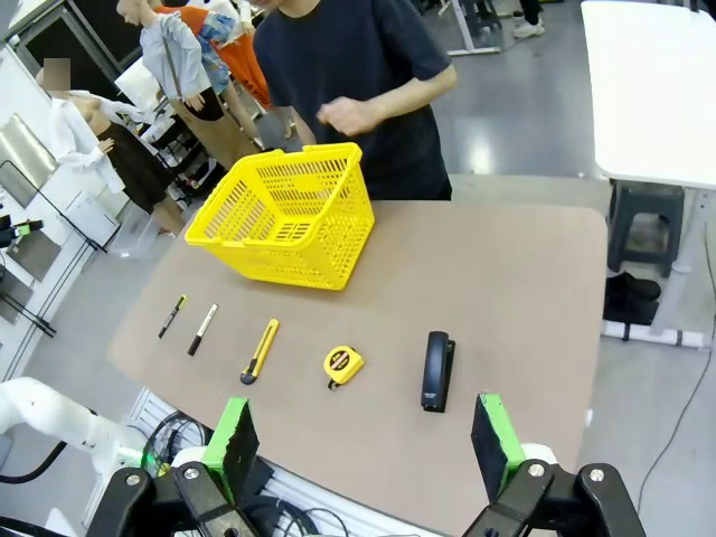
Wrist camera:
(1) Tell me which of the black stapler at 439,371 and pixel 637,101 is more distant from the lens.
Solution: pixel 637,101
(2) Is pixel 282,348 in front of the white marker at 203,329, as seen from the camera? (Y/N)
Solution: Y.
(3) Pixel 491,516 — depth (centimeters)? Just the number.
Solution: 7.7
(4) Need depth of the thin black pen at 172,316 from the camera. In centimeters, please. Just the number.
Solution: 98.7
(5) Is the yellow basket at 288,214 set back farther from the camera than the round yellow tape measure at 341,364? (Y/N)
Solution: Y.
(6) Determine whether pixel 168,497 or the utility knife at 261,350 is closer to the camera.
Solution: pixel 168,497
